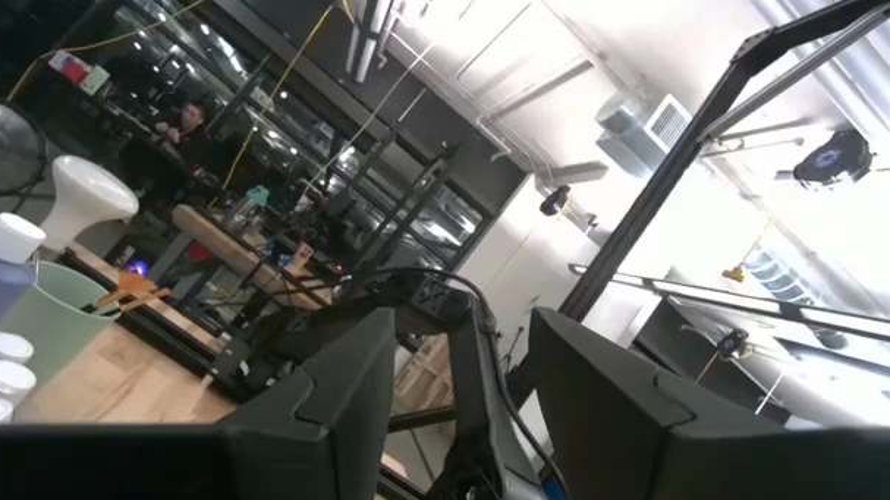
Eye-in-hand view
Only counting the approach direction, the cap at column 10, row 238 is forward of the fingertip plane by 182 mm.
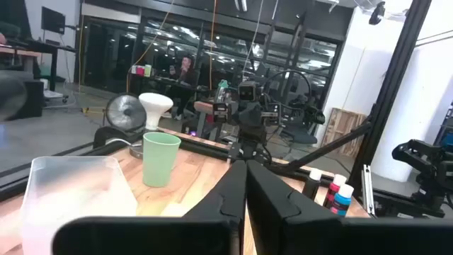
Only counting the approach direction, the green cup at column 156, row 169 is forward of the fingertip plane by 338 mm.
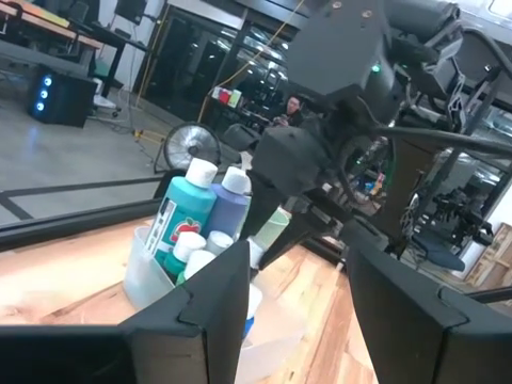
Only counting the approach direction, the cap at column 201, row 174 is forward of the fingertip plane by 236 mm.
